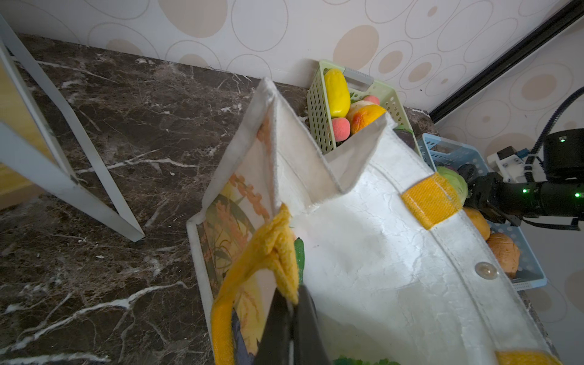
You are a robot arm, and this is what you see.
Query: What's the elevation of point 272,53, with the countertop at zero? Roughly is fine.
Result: ~2 in
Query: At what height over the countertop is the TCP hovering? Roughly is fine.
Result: ~8 in
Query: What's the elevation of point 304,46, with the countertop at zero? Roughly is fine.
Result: ~3 in
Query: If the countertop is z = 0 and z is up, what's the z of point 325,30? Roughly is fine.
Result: ~4 in
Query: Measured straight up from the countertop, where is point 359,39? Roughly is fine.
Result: ~5 in
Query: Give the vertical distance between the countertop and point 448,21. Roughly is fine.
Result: ~8 in
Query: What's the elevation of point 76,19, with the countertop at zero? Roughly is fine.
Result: ~1 in
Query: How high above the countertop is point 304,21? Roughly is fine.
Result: ~5 in
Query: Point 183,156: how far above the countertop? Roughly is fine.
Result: ~0 in
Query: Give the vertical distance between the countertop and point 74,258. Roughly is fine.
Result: ~0 in
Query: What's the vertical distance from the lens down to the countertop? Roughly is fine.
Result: ~12 in
